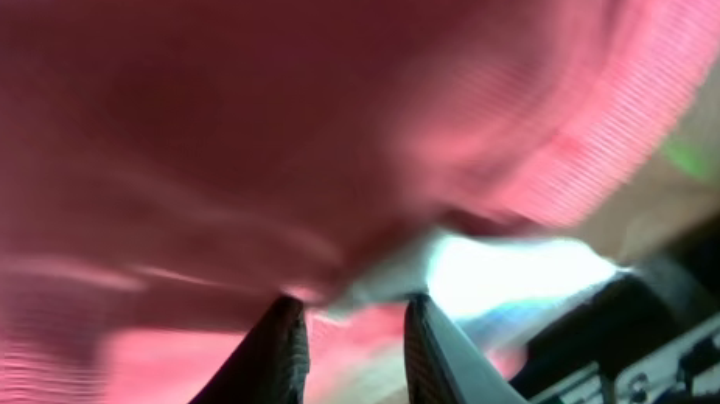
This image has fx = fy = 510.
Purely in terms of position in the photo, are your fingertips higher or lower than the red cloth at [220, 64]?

Lower

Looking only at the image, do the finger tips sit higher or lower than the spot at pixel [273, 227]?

Lower

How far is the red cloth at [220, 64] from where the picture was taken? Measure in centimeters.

10.2

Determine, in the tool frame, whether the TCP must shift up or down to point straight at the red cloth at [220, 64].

up

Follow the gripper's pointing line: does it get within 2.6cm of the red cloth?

No

